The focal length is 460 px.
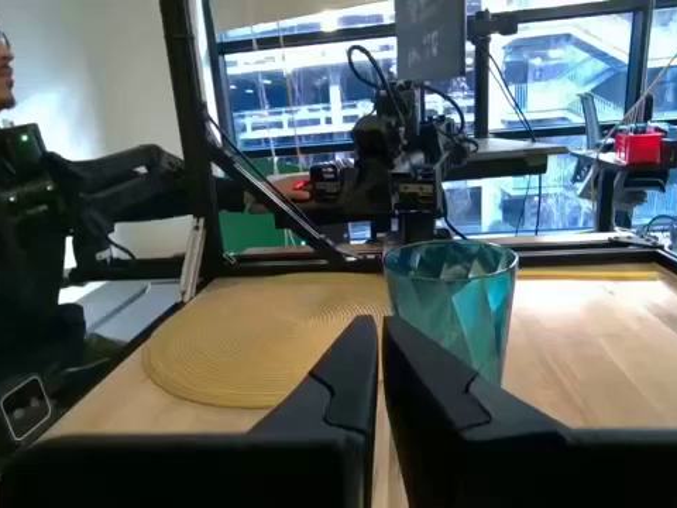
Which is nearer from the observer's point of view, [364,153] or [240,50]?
[364,153]

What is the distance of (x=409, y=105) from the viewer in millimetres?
649

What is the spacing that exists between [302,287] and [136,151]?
0.469m

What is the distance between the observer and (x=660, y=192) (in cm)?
279.5

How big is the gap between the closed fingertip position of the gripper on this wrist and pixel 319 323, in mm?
483

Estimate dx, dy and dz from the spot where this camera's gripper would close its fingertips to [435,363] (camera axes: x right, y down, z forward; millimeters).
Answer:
(6, 0, -31)

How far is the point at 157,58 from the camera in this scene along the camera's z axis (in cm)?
294.1

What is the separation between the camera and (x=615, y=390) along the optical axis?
0.407 meters

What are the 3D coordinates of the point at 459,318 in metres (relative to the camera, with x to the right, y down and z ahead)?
(0.074, 0.039, 0.280)

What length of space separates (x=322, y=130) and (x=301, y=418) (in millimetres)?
3544

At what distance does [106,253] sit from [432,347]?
2.893 feet

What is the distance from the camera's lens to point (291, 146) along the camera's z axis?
3548 mm

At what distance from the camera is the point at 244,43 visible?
3.409 metres

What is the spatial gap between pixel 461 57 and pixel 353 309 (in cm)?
81.0

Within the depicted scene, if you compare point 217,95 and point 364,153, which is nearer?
point 364,153

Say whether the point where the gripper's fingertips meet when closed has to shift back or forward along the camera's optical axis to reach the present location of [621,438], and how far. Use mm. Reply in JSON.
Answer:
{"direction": "back", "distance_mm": 74}

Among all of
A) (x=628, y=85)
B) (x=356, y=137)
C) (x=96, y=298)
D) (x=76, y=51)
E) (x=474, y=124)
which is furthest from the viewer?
(x=628, y=85)

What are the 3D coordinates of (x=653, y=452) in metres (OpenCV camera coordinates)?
(0.024, 0.015, 0.035)

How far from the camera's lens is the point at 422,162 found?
1.901ft

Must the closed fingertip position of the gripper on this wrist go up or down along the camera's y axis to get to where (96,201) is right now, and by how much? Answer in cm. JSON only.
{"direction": "up", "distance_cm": 11.5}

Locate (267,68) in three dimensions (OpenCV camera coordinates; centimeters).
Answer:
(-53.4, -138.9, 342.3)

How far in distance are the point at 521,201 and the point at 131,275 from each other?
2.973 m

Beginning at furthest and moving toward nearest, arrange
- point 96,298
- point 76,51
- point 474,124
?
point 76,51 → point 474,124 → point 96,298

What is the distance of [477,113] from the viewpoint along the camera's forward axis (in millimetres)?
1721

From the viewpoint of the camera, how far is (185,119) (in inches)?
28.46

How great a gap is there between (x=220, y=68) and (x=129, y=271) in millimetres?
3036
